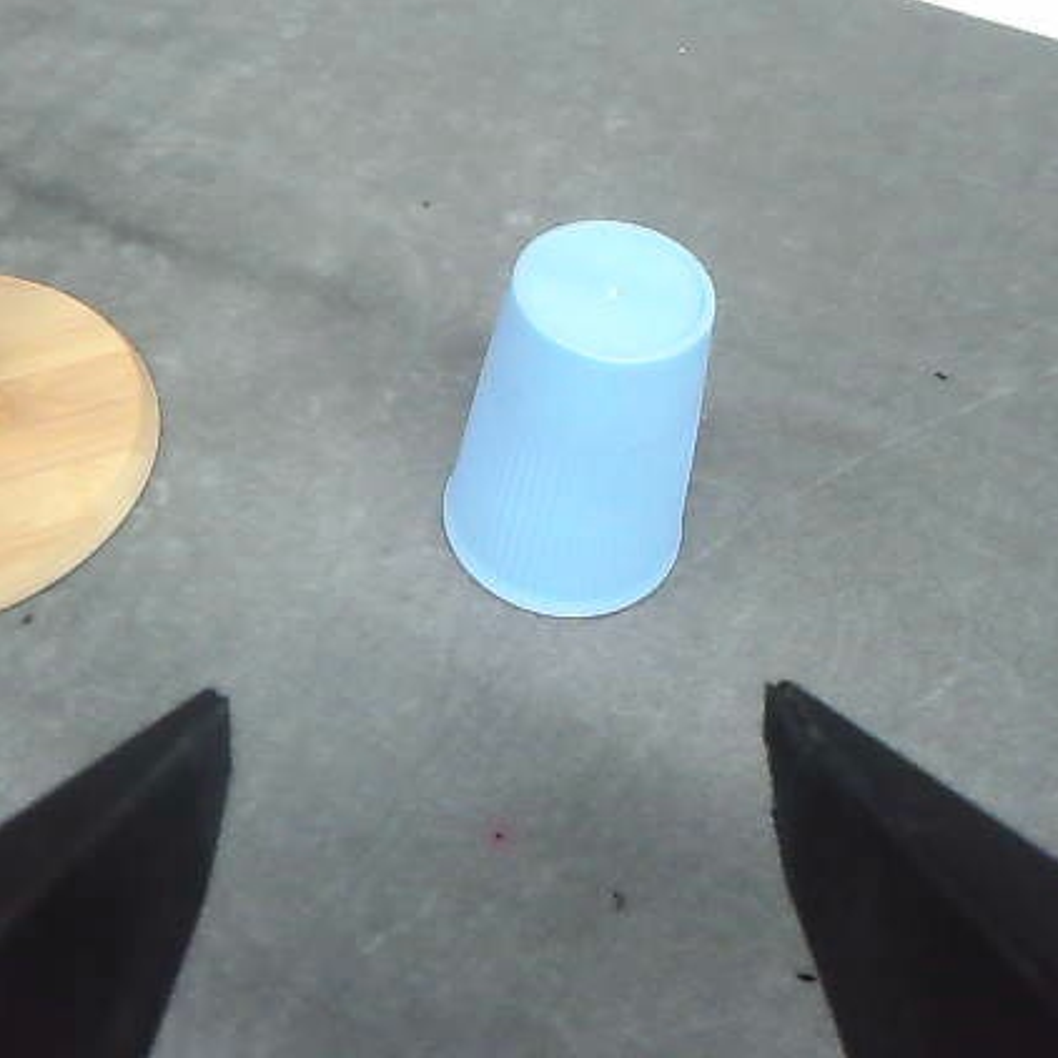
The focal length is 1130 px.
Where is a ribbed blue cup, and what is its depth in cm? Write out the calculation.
Location: (567, 487)
Endpoints: (548, 612), (607, 221)
Apparent size = sqrt((607 - 548)^2 + (612 - 221)^2) = 395 px
Real size ≈ 12.6 cm
Depth = focal length * real size / apparent size = 1130 * 12.6 / 395 = 36.0 cm
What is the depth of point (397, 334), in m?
0.446
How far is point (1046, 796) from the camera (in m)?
0.349
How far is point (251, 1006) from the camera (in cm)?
29.2
